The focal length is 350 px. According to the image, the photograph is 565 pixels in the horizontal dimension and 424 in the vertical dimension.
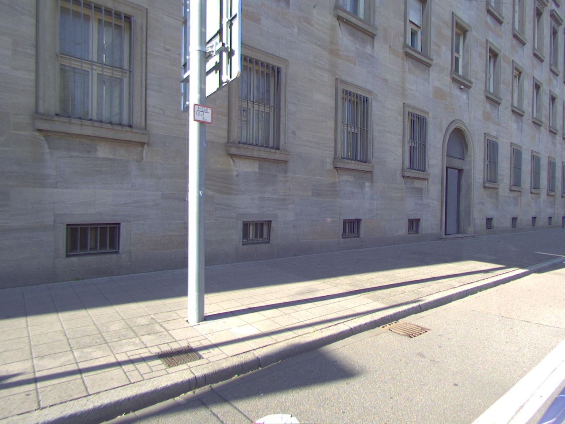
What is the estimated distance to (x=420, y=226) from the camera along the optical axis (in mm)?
12591

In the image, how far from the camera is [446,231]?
14.0 meters

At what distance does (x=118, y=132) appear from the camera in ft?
20.6

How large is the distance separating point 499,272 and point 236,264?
584 cm

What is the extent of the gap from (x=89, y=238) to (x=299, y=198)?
186 inches

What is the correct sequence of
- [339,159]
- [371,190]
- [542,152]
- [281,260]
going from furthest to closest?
[542,152] > [371,190] > [339,159] > [281,260]

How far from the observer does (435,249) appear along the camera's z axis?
34.5 feet

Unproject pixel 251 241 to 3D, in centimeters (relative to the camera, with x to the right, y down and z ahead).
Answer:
(-72, 67, 832)

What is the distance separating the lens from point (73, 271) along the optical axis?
19.6 feet

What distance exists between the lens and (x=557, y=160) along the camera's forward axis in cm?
2244

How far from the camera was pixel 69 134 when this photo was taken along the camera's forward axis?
19.2 feet

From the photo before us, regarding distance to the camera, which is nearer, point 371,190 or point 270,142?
point 270,142

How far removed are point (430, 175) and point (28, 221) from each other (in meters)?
11.8

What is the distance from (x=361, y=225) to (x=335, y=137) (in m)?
2.68

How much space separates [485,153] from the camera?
15.8 meters

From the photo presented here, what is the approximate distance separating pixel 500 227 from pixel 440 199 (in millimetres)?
6088

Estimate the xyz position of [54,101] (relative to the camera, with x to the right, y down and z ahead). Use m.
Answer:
(-3.70, -1.74, 5.89)

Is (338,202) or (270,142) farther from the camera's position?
(338,202)

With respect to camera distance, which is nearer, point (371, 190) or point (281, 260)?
point (281, 260)

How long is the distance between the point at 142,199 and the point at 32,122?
1.98m

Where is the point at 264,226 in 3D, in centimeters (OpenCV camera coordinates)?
(-42, 33, 839)

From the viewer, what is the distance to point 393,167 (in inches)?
450

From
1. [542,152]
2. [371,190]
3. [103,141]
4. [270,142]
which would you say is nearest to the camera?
[103,141]
